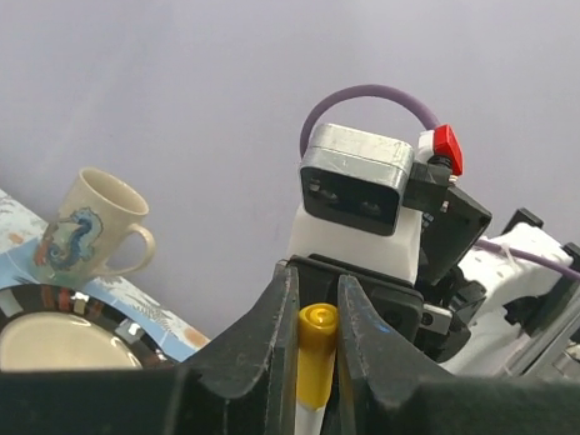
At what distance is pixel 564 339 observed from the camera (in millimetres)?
739

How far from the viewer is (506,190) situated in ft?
2.44

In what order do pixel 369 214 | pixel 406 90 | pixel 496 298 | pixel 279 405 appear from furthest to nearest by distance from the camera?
1. pixel 406 90
2. pixel 496 298
3. pixel 369 214
4. pixel 279 405

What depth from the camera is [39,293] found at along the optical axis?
0.55 meters

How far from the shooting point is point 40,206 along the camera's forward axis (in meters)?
0.80

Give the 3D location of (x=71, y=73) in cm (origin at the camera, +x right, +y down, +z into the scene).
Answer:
(-33.0, -21.9, 76.6)

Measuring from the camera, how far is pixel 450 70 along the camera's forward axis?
2.365 feet

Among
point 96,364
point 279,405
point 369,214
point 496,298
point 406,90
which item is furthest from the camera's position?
point 406,90

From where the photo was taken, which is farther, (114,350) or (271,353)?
(114,350)

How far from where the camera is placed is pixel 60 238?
59.9 centimetres

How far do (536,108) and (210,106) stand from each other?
495 millimetres

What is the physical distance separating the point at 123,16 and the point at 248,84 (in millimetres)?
209

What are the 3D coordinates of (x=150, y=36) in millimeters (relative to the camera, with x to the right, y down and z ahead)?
(-207, -269, 749)

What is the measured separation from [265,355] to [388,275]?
13.2cm

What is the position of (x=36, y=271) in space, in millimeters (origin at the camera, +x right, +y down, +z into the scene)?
(-307, 66, 613)

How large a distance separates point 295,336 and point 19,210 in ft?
2.39

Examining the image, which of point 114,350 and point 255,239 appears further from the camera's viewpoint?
point 255,239

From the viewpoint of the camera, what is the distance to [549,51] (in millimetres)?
705

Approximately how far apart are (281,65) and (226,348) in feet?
2.28

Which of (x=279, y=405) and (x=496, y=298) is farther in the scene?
(x=496, y=298)

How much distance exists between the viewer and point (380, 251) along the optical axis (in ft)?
0.68

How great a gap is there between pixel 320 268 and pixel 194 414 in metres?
0.17

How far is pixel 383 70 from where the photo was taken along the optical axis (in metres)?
0.73
